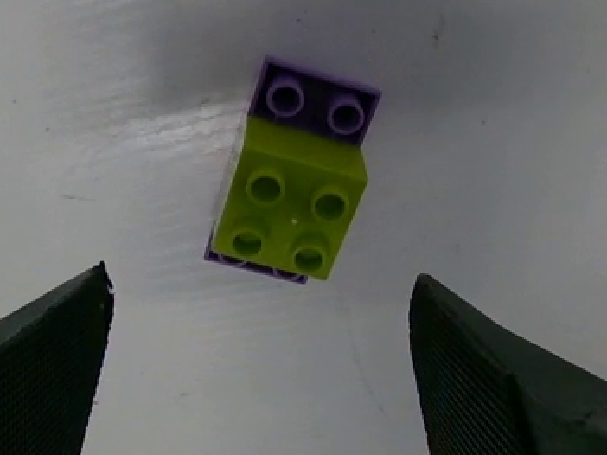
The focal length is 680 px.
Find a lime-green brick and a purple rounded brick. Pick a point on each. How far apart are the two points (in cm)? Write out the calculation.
Lime-green brick: at (294, 194), depth: about 16.4 cm
Purple rounded brick: at (282, 94), depth: about 17.4 cm
Difference in the image plane: about 2.6 cm
Depth difference = 17.4 - 16.4 = 1.0 cm
Straight-line distance = sqrt(difference in the image plane^2 + depth difference^2) = sqrt(2.6^2 + 1.0^2) = 2.8 cm
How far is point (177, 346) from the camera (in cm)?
23.8
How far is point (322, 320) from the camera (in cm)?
23.2
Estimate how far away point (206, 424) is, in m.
0.257
